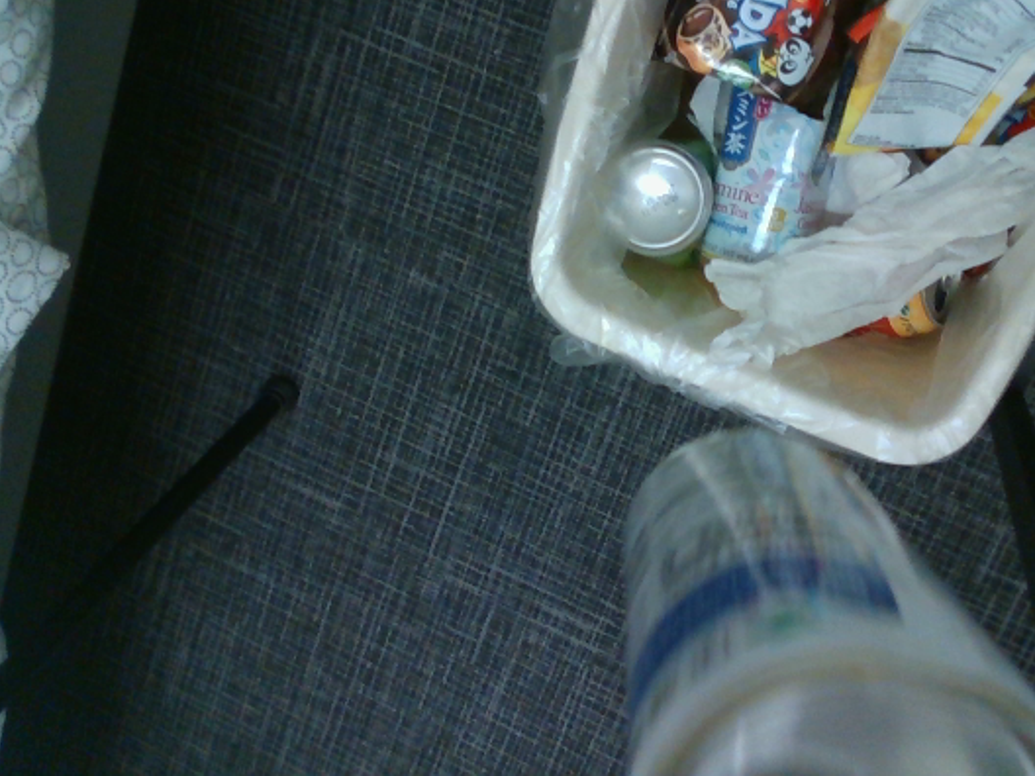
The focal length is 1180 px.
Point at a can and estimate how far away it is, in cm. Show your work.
Location: (657, 193)
Opposite edges: (655, 140), (655, 257)
Apparent size = 257 − 140 = 117 px
Real size ≈ 5.6 cm
Depth = focal length × real size ÷ apparent size = 1180 × 5.6 ÷ 117 = 56.5 cm
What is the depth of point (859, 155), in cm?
57.5
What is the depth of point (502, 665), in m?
1.026
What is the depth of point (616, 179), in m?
0.558
